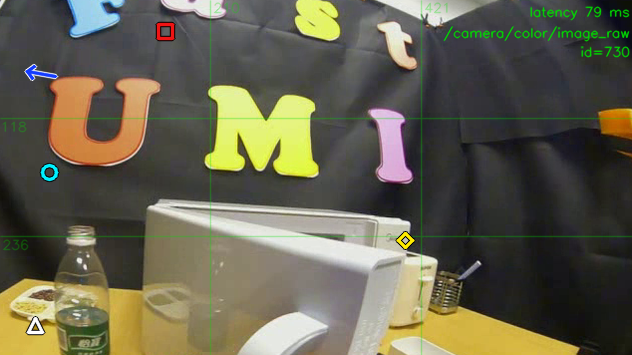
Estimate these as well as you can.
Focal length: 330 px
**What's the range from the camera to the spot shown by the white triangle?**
29.8 centimeters

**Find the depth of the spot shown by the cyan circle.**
59.9 centimeters

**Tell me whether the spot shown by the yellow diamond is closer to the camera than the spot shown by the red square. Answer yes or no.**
yes

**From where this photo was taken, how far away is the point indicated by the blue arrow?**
58.1 centimeters

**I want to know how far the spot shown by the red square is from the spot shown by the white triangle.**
96.6 centimeters

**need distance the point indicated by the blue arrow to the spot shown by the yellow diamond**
104.3 centimeters

